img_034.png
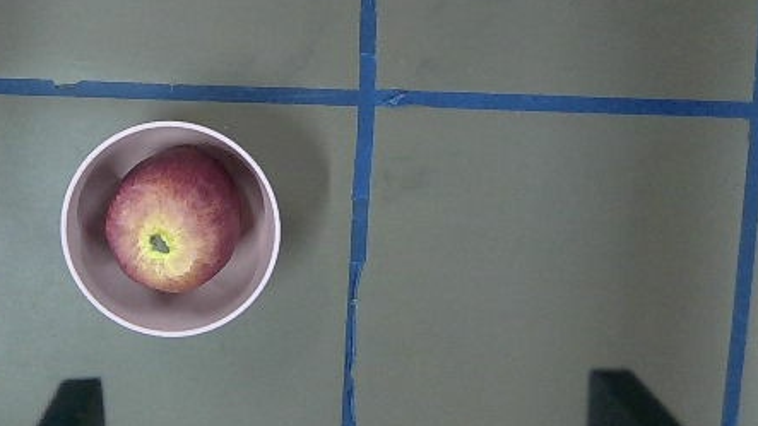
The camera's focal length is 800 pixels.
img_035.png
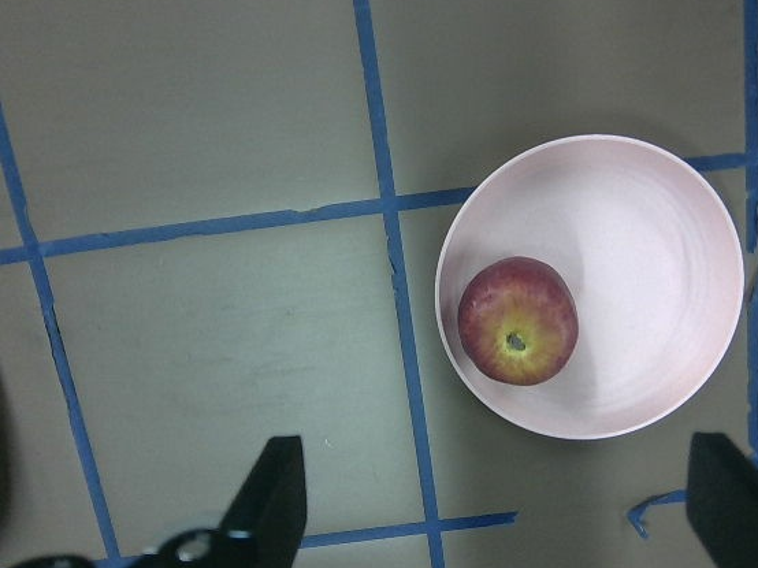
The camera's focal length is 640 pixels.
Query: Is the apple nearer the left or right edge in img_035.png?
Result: Right
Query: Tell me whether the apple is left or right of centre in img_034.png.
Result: Left
